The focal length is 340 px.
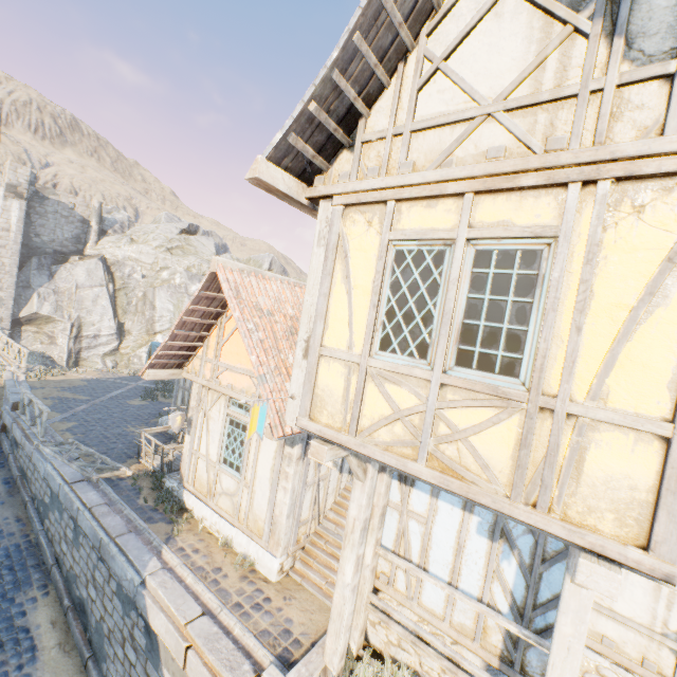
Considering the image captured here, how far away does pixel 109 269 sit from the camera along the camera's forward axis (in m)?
37.2

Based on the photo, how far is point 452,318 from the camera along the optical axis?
3373 millimetres

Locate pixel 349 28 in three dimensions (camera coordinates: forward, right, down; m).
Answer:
(3.33, 0.11, -3.05)

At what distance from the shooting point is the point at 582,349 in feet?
9.00

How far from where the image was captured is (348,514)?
515cm

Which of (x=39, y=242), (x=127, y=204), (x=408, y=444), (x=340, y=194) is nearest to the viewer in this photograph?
(x=408, y=444)

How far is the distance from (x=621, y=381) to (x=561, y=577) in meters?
3.44

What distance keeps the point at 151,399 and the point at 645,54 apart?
19.8 metres

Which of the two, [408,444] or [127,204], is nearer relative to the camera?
[408,444]

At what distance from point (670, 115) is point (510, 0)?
1.93 meters

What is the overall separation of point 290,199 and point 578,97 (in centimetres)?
311

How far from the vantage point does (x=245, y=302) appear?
716 cm

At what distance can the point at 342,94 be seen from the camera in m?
3.77

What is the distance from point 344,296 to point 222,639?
19.0 feet

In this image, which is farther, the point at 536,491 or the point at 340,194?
the point at 340,194

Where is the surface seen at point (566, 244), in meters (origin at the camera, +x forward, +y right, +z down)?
(2.82, 1.90, -0.78)

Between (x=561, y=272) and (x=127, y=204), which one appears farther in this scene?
(x=127, y=204)

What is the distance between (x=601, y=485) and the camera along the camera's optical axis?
103 inches

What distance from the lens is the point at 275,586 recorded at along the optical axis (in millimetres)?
6828

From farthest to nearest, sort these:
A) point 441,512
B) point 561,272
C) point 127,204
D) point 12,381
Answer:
point 127,204, point 12,381, point 441,512, point 561,272

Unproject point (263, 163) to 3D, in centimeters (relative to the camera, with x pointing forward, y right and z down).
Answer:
(395, -87, -204)

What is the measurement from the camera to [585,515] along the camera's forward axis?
8.72 feet

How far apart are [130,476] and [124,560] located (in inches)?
148
